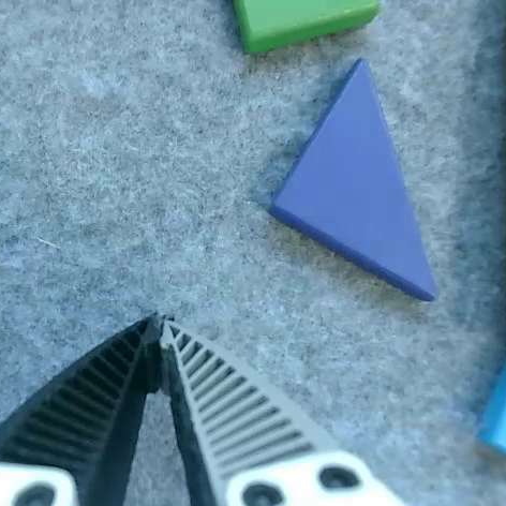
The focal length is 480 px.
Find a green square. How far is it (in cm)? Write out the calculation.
Position in the image: (272, 24)
Edge pixels: (240, 26), (359, 26)
Span in pixels = 359 - 240 = 119 px
Physical span: about 3.2 cm
Distance = focal length * physical span / span in pixels = 480 * 3.2 / 119 = 12.9 cm
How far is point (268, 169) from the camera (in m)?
0.132
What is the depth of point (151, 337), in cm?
11.9
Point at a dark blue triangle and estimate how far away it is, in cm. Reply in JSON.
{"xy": [342, 195], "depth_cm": 12.1}
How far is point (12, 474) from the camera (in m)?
0.072
